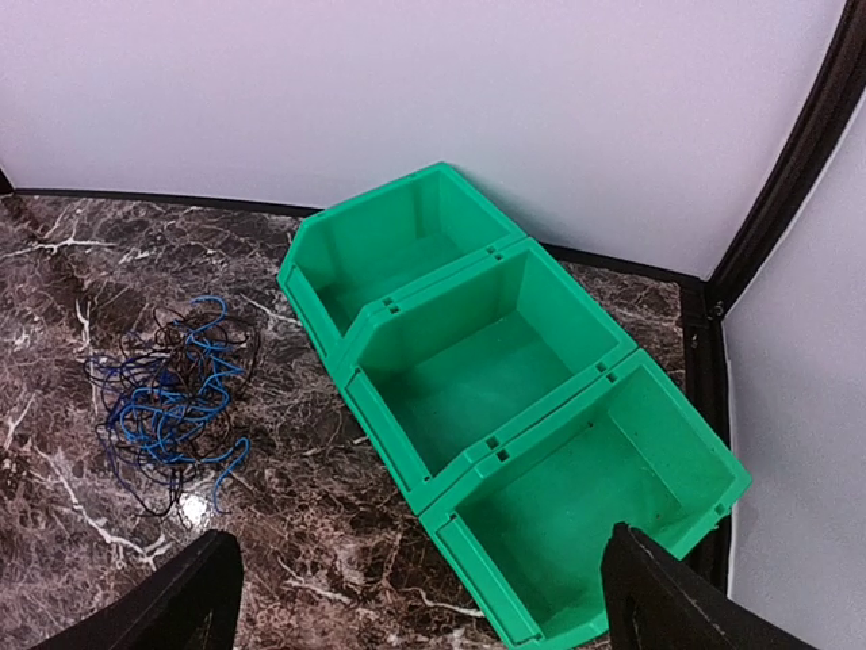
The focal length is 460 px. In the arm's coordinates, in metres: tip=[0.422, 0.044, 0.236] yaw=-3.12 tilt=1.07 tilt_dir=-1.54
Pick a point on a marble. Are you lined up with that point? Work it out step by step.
Marble: at (347, 574)
Spot straight below the gripper: (428, 597)
Offset right in the picture ≈ -0.057 m
Offset up in the picture ≈ 0.015 m
Picture right, in the arm's axes = (cos(yaw), sin(yaw)) = (cos(-3.12), sin(-3.12)) = (-1.000, -0.022)
Picture up, in the arm's axes = (-sin(yaw), cos(yaw)) = (0.022, -1.000)
Move = offset right × picture right + offset up × picture up = -0.057 × (-1.000, -0.022) + 0.015 × (0.022, -1.000) = (0.057, -0.014) m
New position = tip + move = (0.422, 0.044) + (0.057, -0.014) = (0.479, 0.030) m
Length of the move = √(0.057² + (-0.014)²) = 0.059 m
Lined up (within 0.02 m)? 0.059 ≥ 0.02, so no
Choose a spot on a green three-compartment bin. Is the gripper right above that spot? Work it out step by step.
Green three-compartment bin: at (518, 419)
Spot straight below the gripper: (428, 597)
Offset right in the picture ≈ 0.054 m
Offset up in the picture ≈ 0.098 m
Picture right, in the arm's axes = (cos(yaw), sin(yaw)) = (cos(-3.12), sin(-3.12)) = (-1.000, -0.022)
Picture up, in the arm's axes = (-sin(yaw), cos(yaw)) = (0.022, -1.000)
Move = offset right × picture right + offset up × picture up = 0.054 × (-1.000, -0.022) + 0.098 × (0.022, -1.000) = (-0.052, -0.099) m
New position = tip + move = (0.422, 0.044) + (-0.052, -0.099) = (0.370, -0.055) m
Length of the move = √((-0.052)² + (-0.099)²) = 0.112 m
Lined up (within 0.02 m)? 0.112 ≥ 0.02, so no
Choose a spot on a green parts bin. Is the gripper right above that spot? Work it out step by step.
Green parts bin: at (627, 454)
Spot straight below the gripper: (428, 597)
Offset right in the picture ≈ 0.153 m
Offset up in the picture ≈ 0.096 m
Picture right, in the arm's axes = (cos(yaw), sin(yaw)) = (cos(-3.12), sin(-3.12)) = (-1.000, -0.022)
Picture up, in the arm's axes = (-sin(yaw), cos(yaw)) = (0.022, -1.000)
Move = offset right × picture right + offset up × picture up = 0.153 × (-1.000, -0.022) + 0.096 × (0.022, -1.000) = (-0.151, -0.099) m
New position = tip + move = (0.422, 0.044) + (-0.151, -0.099) = (0.271, -0.055) m
Length of the move = √((-0.151)² + (-0.099)²) = 0.181 m
Lined up (within 0.02 m)? 0.181 ≥ 0.02, so no
